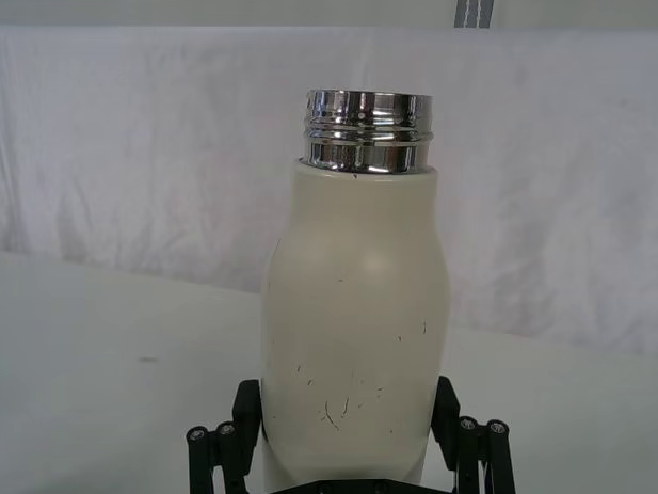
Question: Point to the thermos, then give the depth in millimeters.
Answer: (356, 324), 120 millimetres

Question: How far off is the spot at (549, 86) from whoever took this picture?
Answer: 433 millimetres

